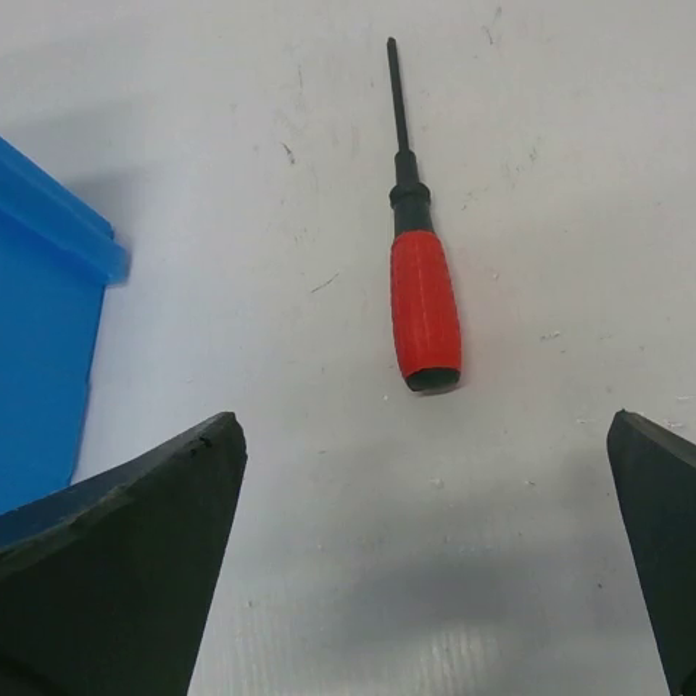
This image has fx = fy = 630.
Operator: Is the gripper misaligned with the screwdriver at <408, 215> by more than 40mm?
Robot: no
Operator: Advancing 70mm: do the gripper fingertips stop short of the screwdriver at <408, 215>?
Robot: yes
